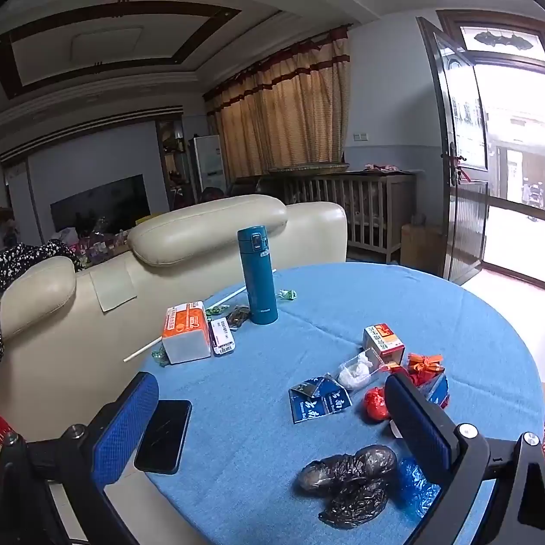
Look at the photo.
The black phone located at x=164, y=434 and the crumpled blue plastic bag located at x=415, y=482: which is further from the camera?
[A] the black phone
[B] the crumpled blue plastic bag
A
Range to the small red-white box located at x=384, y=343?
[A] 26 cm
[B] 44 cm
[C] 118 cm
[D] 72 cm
B
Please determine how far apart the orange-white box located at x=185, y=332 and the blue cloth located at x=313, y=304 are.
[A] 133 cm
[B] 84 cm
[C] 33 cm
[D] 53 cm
C
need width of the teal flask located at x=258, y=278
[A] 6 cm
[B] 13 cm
A
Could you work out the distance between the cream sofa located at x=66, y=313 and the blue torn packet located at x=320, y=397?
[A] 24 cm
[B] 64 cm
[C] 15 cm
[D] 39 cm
B
